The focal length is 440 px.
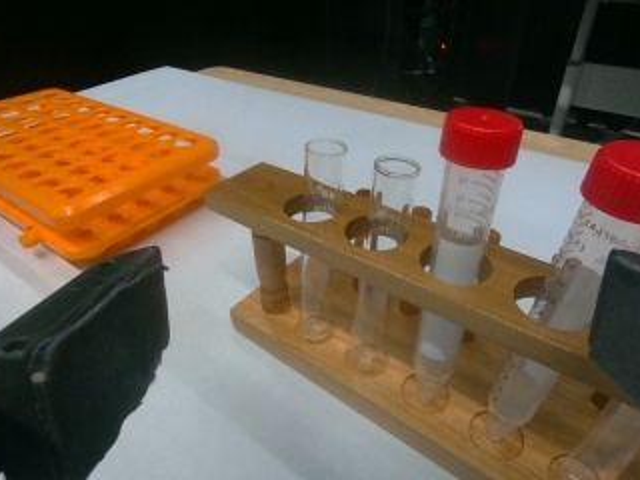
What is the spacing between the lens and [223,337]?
0.754 feet

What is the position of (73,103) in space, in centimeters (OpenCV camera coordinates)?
(-22.7, -12.7, 40.5)

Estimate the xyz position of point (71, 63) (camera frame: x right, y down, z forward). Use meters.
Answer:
(-0.651, -0.464, 1.150)

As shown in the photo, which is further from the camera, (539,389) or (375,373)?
(375,373)

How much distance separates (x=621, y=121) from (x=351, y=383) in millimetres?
2104

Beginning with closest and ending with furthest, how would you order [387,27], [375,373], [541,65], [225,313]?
[375,373]
[225,313]
[387,27]
[541,65]

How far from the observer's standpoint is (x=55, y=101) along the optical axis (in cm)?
40.9

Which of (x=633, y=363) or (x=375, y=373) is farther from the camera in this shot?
(x=375, y=373)

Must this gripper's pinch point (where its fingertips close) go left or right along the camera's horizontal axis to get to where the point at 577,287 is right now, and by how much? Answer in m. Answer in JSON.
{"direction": "right", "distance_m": 0.053}

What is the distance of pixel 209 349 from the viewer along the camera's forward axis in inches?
8.80

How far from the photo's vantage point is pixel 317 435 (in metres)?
0.184

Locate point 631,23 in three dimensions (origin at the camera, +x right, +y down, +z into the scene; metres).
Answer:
(1.084, -0.757, 1.468)

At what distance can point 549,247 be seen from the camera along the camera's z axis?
0.912ft

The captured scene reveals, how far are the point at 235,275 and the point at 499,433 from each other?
17.0 cm

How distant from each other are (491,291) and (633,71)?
1648 millimetres

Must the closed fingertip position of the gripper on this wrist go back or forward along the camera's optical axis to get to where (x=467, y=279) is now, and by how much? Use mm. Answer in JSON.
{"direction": "forward", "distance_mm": 20}

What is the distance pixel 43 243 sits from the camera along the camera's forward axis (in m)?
0.287

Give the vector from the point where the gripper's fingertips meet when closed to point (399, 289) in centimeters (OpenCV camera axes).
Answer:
(1.3, 0.9, 2.4)

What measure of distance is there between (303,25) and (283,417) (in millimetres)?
1595

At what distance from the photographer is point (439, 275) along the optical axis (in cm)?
13.5

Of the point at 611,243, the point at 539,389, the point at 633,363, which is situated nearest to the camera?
the point at 633,363

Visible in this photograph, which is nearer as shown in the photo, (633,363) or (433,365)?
(633,363)

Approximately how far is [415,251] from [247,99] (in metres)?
0.446

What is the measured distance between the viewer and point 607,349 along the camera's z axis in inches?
3.12

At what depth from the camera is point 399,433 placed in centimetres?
17.7

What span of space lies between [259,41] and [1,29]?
84.9 cm

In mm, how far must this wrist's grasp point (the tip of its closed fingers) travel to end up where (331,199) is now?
52
